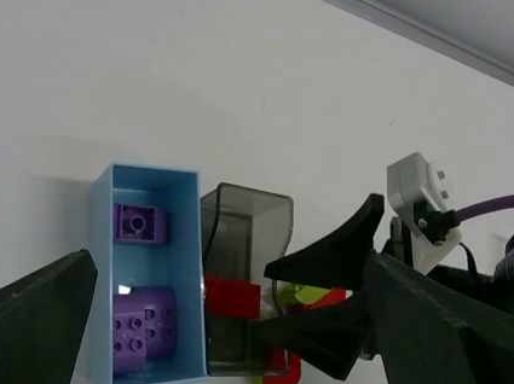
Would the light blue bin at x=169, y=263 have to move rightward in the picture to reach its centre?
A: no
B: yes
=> B
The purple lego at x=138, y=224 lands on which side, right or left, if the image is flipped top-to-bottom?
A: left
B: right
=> A
